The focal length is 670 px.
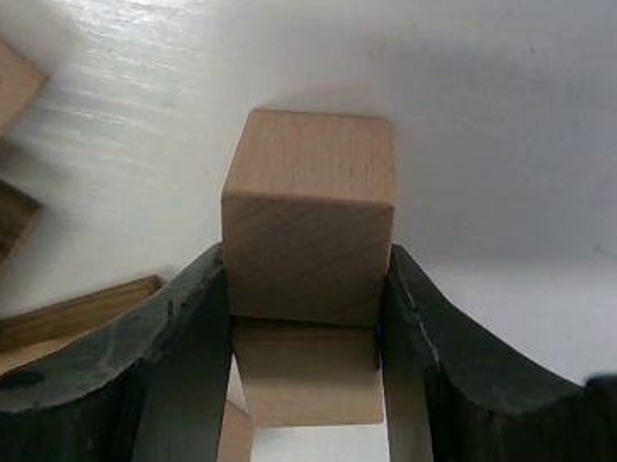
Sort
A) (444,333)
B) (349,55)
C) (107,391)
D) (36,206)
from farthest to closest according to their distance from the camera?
1. (36,206)
2. (349,55)
3. (444,333)
4. (107,391)

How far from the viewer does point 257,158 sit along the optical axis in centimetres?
12.2

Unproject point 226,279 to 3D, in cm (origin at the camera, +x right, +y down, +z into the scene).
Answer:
(-1.5, 0.9, 12.8)

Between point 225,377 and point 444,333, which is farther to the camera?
point 225,377

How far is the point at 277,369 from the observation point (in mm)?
142

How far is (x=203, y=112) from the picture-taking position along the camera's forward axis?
13.8cm

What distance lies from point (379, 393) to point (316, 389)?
0.044ft

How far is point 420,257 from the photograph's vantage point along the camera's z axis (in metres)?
0.160

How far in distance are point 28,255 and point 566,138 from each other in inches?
5.03

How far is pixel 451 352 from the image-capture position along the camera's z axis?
0.088 m

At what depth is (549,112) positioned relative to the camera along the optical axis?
0.441ft

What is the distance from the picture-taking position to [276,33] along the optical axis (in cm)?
12.6

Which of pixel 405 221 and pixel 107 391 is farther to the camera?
pixel 405 221

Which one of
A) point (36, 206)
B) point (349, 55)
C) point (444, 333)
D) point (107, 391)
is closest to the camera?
point (107, 391)

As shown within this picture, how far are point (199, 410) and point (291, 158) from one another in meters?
0.046

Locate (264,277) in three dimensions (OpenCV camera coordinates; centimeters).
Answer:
(-0.8, 0.9, 12.6)

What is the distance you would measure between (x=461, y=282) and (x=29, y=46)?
11.0 cm

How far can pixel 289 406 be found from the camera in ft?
0.492

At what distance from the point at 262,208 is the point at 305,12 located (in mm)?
39

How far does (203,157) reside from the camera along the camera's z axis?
0.475ft

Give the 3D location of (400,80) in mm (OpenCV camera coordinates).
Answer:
(18, -30, 132)

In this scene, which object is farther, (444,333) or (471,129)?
(471,129)
